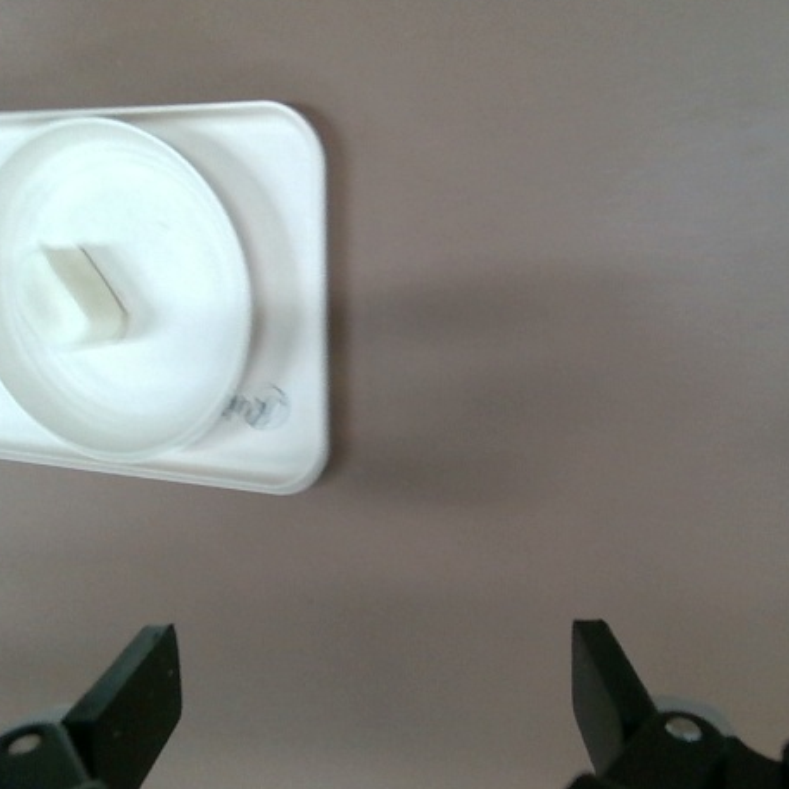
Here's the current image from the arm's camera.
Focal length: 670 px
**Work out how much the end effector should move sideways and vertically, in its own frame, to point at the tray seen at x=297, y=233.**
To line the gripper up with the tray seen at x=297, y=233 in its own frame, it should move 54 mm to the left and 122 mm up.

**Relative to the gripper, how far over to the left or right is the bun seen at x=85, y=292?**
191 mm to the left or so.

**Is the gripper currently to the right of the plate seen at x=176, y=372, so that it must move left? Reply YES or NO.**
YES

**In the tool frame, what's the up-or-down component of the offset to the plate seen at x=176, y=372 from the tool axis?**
43 mm up in the wrist view.

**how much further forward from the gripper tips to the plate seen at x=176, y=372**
247 mm ahead.

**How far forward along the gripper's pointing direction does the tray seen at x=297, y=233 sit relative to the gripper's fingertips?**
Close to 218 mm.

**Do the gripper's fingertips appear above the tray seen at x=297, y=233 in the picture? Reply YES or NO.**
NO.

